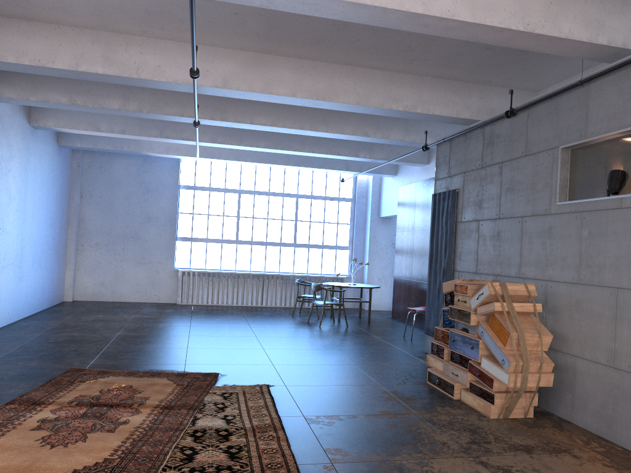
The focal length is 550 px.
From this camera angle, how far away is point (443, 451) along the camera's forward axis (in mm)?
4261

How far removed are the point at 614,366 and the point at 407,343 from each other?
4814 mm

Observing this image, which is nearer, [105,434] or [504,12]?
[105,434]

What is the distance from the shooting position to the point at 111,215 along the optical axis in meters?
13.4

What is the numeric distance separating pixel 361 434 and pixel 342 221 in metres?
10.6

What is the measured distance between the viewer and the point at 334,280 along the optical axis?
14.5 m

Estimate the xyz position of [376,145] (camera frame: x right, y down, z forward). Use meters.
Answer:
(0.78, -2.12, 11.27)

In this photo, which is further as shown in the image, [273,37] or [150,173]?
[150,173]

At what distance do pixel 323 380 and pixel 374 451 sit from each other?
227cm

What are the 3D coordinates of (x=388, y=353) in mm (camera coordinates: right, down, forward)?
(766, 1610, 8382)

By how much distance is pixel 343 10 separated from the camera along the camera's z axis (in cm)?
441

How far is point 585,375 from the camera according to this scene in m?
5.08

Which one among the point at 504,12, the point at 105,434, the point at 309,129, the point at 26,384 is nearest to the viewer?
the point at 105,434

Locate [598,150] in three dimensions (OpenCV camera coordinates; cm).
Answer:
(249, -94, 524)

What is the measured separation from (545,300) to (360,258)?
30.6 ft

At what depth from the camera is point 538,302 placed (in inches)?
230

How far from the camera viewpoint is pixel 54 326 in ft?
30.3

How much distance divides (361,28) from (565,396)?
4.37 meters

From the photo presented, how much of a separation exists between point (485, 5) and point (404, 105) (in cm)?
286

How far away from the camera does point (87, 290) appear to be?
43.4 feet

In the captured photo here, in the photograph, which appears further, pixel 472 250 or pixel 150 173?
pixel 150 173

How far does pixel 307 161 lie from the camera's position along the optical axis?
509 inches

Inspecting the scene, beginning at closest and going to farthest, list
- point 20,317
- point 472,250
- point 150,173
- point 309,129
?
point 472,250 < point 309,129 < point 20,317 < point 150,173
